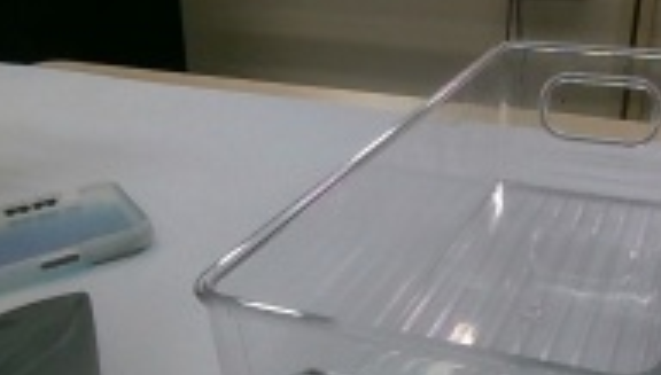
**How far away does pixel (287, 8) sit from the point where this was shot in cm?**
The depth is 175.4 cm.

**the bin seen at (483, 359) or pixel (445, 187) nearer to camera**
Going with the bin seen at (483, 359).

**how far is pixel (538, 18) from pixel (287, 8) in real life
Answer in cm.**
That's roughly 56.7 cm.

